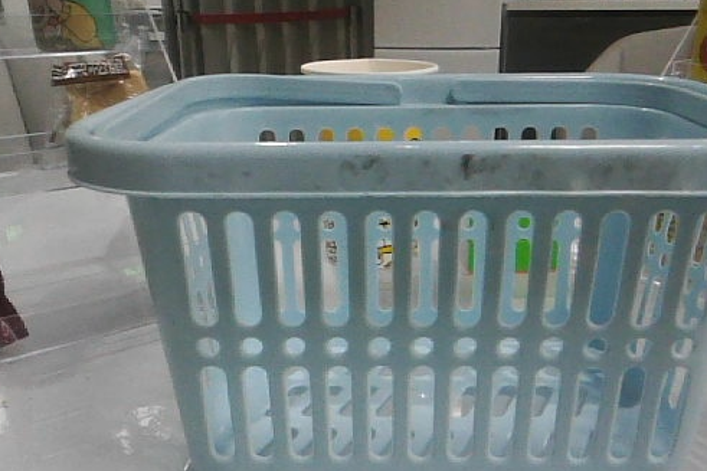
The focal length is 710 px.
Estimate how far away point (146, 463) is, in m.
0.388
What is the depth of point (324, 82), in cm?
45.8
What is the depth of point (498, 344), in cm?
31.2
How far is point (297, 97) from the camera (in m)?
0.463
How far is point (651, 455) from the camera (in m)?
0.342
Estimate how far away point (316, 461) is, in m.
0.344
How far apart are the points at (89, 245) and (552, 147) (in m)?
0.592
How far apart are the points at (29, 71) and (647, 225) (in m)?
1.700
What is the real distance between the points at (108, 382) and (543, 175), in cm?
33.4
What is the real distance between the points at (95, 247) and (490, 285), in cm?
54.3
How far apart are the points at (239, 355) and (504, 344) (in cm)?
11.8
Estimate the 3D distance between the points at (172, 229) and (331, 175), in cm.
7.8
